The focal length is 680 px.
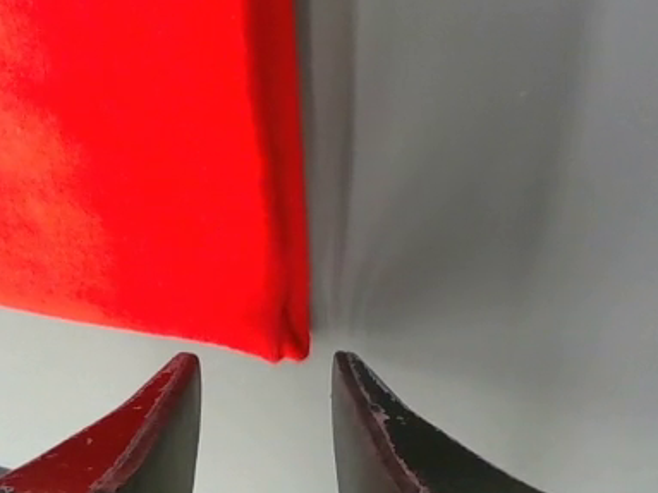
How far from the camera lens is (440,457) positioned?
0.286ft

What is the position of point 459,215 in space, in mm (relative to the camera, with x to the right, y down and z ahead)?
(25, -6, 134)

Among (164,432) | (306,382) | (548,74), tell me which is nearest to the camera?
(164,432)

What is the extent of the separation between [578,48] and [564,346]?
0.06m

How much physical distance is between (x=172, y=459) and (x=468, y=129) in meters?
0.08

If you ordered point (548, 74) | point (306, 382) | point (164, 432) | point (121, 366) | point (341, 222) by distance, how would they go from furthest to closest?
point (121, 366)
point (306, 382)
point (341, 222)
point (548, 74)
point (164, 432)

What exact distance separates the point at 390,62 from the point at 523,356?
68 millimetres

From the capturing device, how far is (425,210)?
0.14 m

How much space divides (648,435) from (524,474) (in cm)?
3.0

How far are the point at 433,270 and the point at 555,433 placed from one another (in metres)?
0.05

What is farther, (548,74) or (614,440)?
(614,440)

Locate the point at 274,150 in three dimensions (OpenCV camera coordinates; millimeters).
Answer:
(-11, -18, 129)

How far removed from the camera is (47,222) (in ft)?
0.49

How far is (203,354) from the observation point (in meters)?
0.18

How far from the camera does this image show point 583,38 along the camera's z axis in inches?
4.43

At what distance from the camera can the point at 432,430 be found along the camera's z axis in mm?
98

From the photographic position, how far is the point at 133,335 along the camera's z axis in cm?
18.2

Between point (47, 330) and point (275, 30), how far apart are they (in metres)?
0.12

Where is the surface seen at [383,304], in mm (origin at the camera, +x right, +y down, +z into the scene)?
(12, 13, 151)

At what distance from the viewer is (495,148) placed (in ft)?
0.41

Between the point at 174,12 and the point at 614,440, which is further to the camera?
the point at 614,440

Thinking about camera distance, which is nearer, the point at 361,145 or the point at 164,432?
the point at 164,432

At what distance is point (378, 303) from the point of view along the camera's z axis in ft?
0.49
